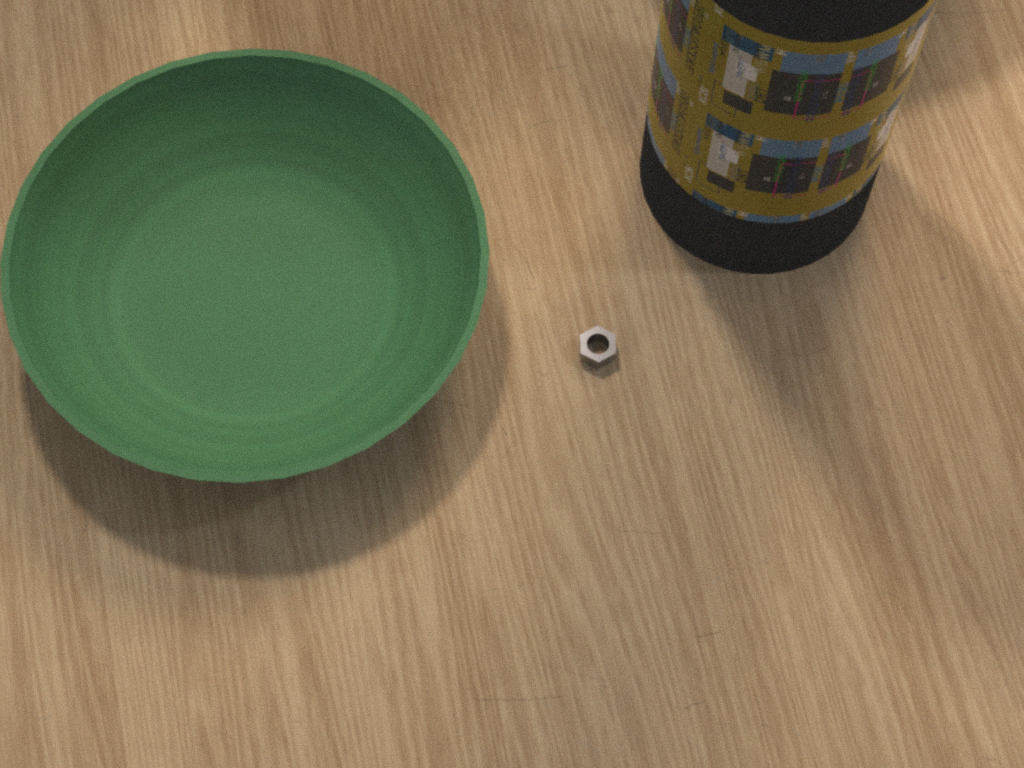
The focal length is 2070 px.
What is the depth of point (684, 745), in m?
0.698
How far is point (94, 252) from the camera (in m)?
0.758
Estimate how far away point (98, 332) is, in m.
0.747
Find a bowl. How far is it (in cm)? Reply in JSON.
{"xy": [244, 265], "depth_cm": 76.5}
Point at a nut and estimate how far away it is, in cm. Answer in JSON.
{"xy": [597, 337], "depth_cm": 75.6}
